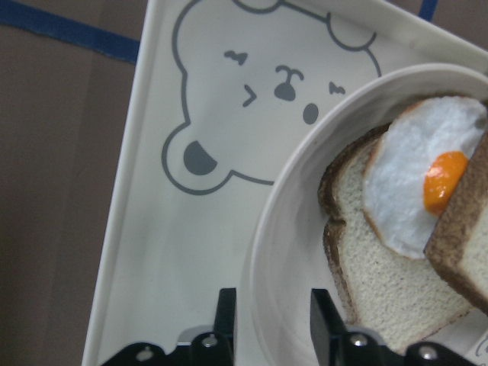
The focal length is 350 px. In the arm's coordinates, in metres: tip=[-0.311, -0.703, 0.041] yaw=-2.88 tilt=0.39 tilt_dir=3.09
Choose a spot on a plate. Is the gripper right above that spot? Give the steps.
Plate: at (288, 261)
Where the gripper would land: (253, 286)
Offset right in the picture ≈ 0.020 m
Offset up in the picture ≈ 0.010 m
Picture right, in the arm's axes = (cos(yaw), sin(yaw)) = (cos(-2.88), sin(-2.88)) = (-0.966, -0.259)
Picture up, in the arm's axes = (-sin(yaw), cos(yaw)) = (0.259, -0.966)
Move = offset right × picture right + offset up × picture up = 0.020 × (-0.966, -0.259) + 0.010 × (0.259, -0.966) = (-0.017, -0.015) m
Goal = tip + move = (-0.311, -0.703) + (-0.017, -0.015) = (-0.328, -0.718) m
Distance to move = √((-0.017)² + (-0.015)²) = 0.023 m
Lined up (within 0.02 m)? 0.023 ≥ 0.02, so no
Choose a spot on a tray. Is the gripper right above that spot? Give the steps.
Tray: at (236, 79)
Where the gripper would land: (253, 286)
Offset right in the picture ≈ -0.004 m
Offset up in the picture ≈ 0.104 m
Picture right, in the arm's axes = (cos(yaw), sin(yaw)) = (cos(-2.88), sin(-2.88)) = (-0.966, -0.259)
Picture up, in the arm's axes = (-sin(yaw), cos(yaw)) = (0.259, -0.966)
Move = offset right × picture right + offset up × picture up = -0.004 × (-0.966, -0.259) + 0.104 × (0.259, -0.966) = (0.031, -0.099) m
Goal = tip + move = (-0.311, -0.703) + (0.031, -0.099) = (-0.280, -0.802) m
Distance to move = √(0.031² + (-0.099)²) = 0.104 m
Lined up (within 0.02 m)? 0.104 ≥ 0.02, so no
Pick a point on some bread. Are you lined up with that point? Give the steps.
Bread: at (393, 295)
Where the gripper would land: (253, 286)
Offset right in the picture ≈ 0.092 m
Offset up in the picture ≈ -0.024 m
Picture right, in the arm's axes = (cos(yaw), sin(yaw)) = (cos(-2.88), sin(-2.88)) = (-0.966, -0.259)
Picture up, in the arm's axes = (-sin(yaw), cos(yaw)) = (0.259, -0.966)
Move = offset right × picture right + offset up × picture up = 0.092 × (-0.966, -0.259) + (-0.024) × (0.259, -0.966) = (-0.095, -0.001) m
Goal = tip + move = (-0.311, -0.703) + (-0.095, -0.001) = (-0.406, -0.704) m
Distance to move = √((-0.095)² + (-0.001)²) = 0.095 m
Lined up (within 0.02 m)? 0.095 ≥ 0.02, so no
